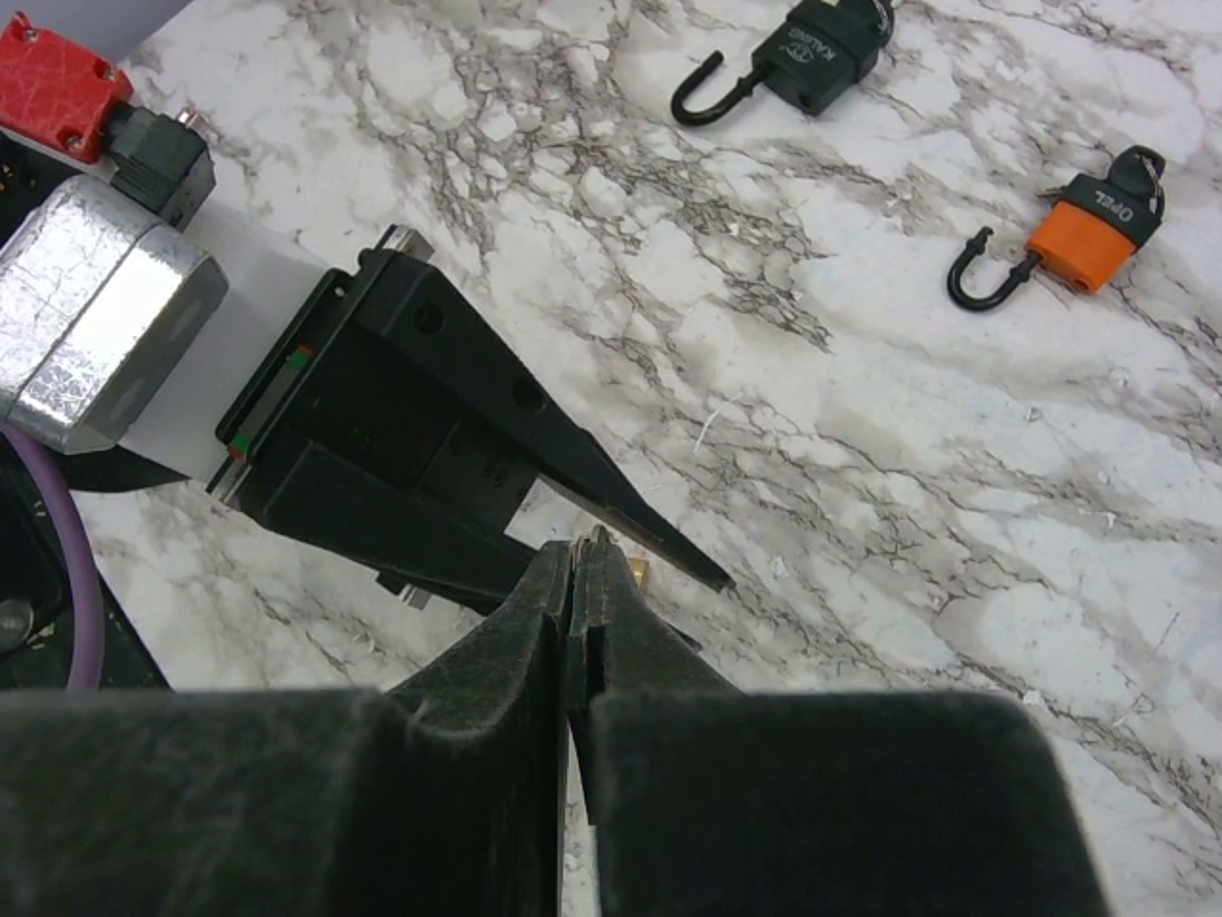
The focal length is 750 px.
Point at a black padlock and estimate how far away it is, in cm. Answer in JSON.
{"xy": [825, 46], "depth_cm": 42.0}
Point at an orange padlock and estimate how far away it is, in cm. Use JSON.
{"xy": [1104, 218], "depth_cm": 36.0}
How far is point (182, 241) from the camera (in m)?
0.127
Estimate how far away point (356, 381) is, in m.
0.177
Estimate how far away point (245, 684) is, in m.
0.395
